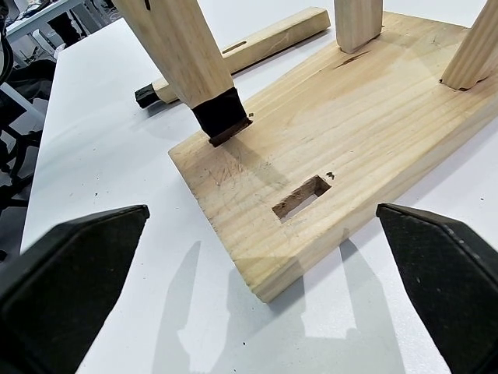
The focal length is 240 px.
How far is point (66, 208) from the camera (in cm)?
23.6
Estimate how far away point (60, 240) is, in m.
0.059
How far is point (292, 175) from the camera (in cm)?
14.2
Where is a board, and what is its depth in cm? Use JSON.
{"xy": [346, 132], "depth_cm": 14.5}
